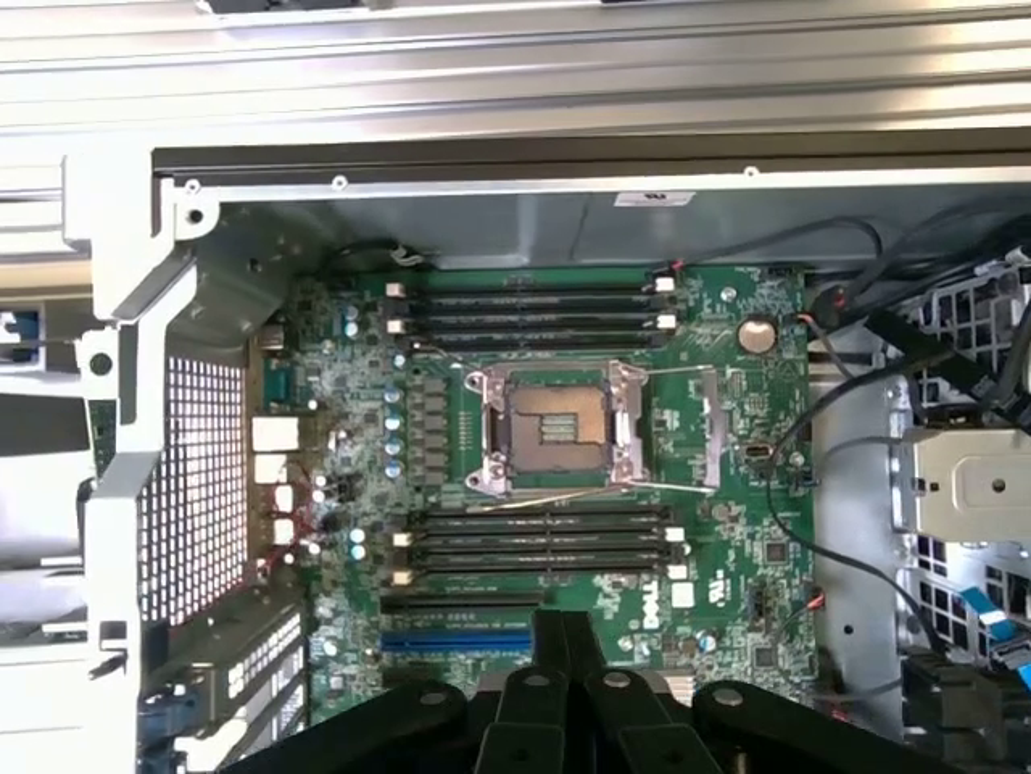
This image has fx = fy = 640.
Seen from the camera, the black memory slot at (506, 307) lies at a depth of 0.361 m.
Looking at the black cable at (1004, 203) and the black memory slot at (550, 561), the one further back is the black memory slot.
